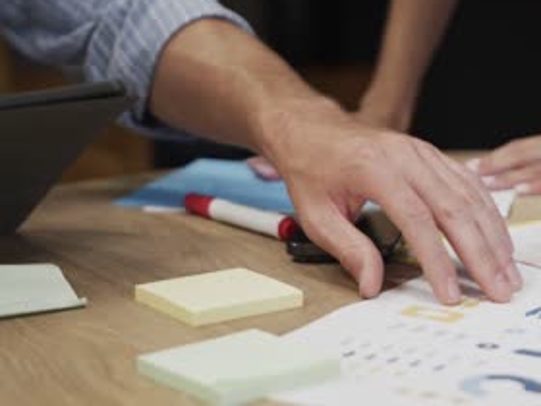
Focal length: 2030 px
the depth at the yellow sticky note pad at <219, 296>? Roughly 4.1 feet.
The yellow sticky note pad at <219, 296> and the point at <39, 147>: distance? roughly 0.6 feet
Give the range difference of the point at <536, 186> relative to the point at <39, 147>. Roughly 0.8 feet farther from the camera.
